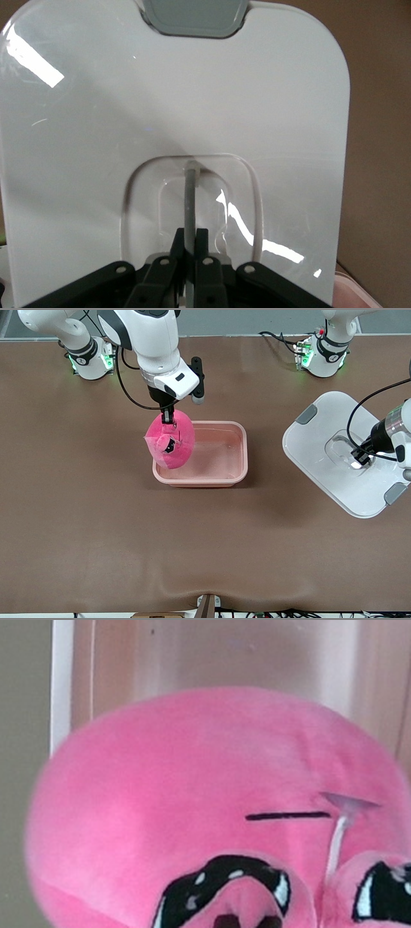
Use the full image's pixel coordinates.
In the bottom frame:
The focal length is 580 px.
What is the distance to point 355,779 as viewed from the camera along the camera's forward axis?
0.683 ft

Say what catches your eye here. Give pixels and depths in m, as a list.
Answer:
- toy [210,810]: 0.210 m

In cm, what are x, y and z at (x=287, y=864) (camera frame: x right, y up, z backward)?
(2.6, -2.8, -18.1)

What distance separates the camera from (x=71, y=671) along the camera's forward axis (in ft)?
1.129

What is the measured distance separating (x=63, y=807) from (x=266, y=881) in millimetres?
103

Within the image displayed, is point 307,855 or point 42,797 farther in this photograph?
point 42,797

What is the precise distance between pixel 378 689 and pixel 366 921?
314mm

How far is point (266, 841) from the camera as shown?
0.645 ft

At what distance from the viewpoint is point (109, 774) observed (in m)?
0.238

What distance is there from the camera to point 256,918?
0.518ft

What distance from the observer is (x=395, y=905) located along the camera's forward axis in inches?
6.55

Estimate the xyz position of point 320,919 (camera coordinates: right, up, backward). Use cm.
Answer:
(3.4, -4.3, -17.2)

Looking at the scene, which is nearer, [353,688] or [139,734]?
[139,734]

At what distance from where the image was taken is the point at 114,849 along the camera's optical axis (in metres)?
0.219

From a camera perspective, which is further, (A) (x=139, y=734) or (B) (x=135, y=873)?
(A) (x=139, y=734)

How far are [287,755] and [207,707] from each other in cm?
4.5

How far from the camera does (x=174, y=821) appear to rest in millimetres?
214

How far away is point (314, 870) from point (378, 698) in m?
0.293
